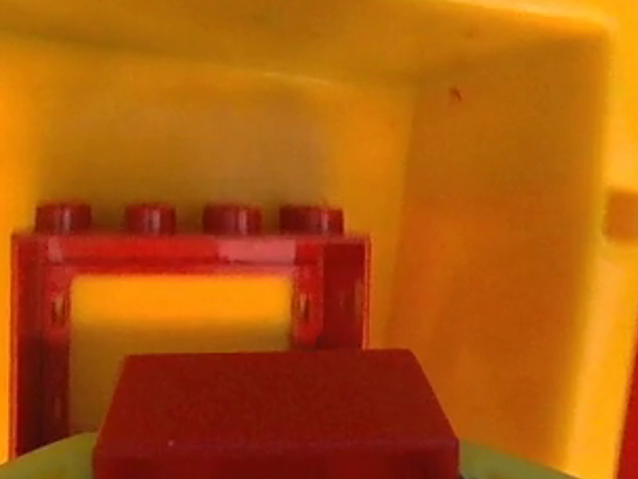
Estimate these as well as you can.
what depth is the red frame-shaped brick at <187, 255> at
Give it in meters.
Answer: 0.149 meters
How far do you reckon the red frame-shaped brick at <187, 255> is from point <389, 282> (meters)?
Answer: 0.054 meters
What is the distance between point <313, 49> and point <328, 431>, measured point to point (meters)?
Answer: 0.089 meters
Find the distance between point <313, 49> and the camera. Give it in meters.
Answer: 0.147 meters
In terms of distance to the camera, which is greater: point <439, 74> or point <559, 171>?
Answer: point <439, 74>
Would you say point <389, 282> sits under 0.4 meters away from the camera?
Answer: yes
